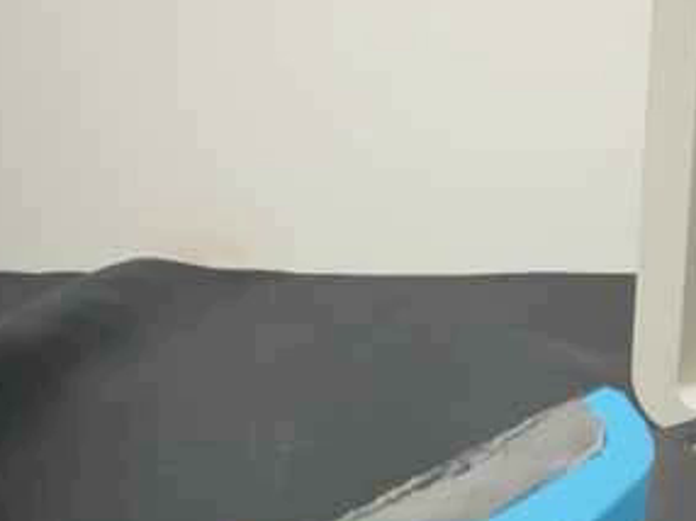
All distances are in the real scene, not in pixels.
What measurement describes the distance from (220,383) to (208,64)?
0.911 ft

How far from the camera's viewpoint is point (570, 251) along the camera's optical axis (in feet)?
2.699

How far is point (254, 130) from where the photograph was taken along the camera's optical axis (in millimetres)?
827

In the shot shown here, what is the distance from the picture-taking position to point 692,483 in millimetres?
233

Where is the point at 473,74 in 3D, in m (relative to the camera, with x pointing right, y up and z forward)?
(0.093, 0.139, 0.785)

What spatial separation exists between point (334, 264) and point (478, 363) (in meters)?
0.239

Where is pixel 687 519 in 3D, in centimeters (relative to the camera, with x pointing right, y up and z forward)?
(7.2, -5.5, 21.8)

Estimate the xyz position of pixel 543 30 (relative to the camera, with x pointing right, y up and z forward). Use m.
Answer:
(0.143, 0.168, 0.765)

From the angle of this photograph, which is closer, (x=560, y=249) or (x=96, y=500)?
(x=96, y=500)

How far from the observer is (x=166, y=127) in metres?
0.836

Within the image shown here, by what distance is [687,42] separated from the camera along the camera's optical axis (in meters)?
0.280

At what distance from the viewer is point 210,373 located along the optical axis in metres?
0.657

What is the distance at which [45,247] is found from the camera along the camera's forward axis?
2.915 ft

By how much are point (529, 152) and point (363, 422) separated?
30.0 centimetres

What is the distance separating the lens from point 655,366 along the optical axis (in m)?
0.294

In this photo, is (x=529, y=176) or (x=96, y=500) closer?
(x=96, y=500)

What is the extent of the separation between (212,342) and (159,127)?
0.213m

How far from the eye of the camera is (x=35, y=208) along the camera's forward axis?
87.6cm

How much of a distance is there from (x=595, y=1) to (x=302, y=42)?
216mm

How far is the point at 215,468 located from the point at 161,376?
4.52 inches

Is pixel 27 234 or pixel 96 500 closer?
pixel 96 500
